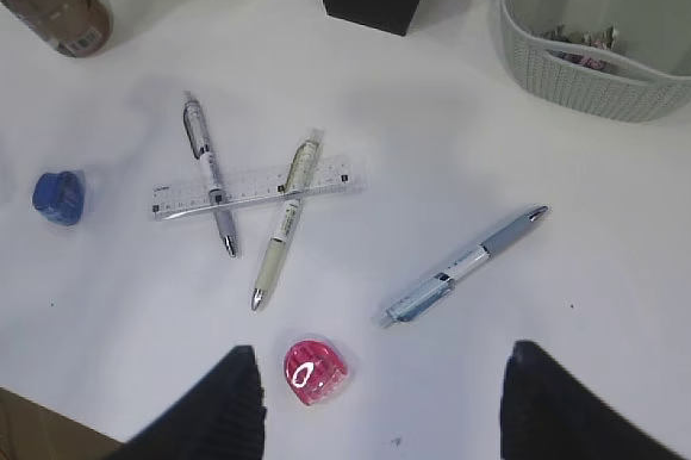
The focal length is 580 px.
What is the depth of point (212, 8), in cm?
51.5
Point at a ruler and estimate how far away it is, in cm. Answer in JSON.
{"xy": [253, 187], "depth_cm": 45.8}
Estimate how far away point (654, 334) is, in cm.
39.6
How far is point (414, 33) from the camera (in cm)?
48.3
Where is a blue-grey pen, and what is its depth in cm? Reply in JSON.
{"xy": [435, 288], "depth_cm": 41.4}
